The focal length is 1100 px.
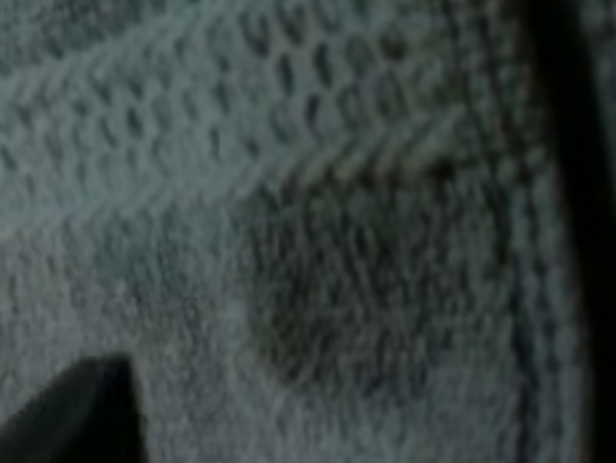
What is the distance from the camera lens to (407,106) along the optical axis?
0.378 ft

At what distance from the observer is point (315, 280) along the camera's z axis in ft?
0.436

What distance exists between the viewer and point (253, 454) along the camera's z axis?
15.4cm

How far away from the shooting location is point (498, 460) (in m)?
0.123

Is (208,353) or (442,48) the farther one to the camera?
(208,353)

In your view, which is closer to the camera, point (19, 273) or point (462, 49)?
point (462, 49)

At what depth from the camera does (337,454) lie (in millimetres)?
141

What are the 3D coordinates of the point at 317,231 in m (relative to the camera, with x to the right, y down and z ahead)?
(0.001, 0.000, 0.130)

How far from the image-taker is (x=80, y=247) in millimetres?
168

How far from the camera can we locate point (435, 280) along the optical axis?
12.1cm

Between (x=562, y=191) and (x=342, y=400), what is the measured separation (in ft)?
0.143

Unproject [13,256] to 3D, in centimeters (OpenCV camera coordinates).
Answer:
(-4.8, 0.4, 18.2)

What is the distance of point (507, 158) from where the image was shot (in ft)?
0.360

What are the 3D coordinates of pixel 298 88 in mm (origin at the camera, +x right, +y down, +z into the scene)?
(-1, -16, 124)

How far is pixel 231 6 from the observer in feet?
0.422

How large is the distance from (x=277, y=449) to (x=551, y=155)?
62 millimetres

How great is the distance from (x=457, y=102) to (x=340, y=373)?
0.041 metres

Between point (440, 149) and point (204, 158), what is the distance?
3.8 cm

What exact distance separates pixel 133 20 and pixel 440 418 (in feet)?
0.209
